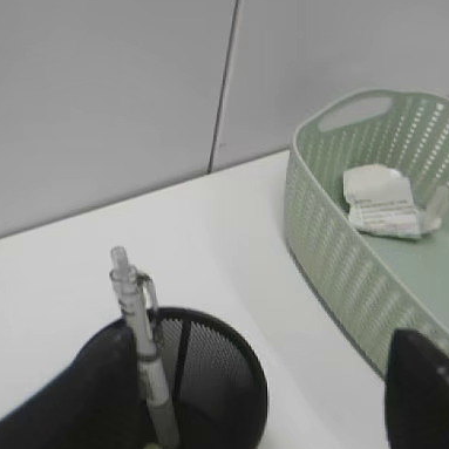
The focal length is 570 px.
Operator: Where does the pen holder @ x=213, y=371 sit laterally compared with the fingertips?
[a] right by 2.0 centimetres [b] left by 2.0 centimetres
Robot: b
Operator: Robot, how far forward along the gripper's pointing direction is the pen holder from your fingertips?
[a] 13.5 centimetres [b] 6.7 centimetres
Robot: a
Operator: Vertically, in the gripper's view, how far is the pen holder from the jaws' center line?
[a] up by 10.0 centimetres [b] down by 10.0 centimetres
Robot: b
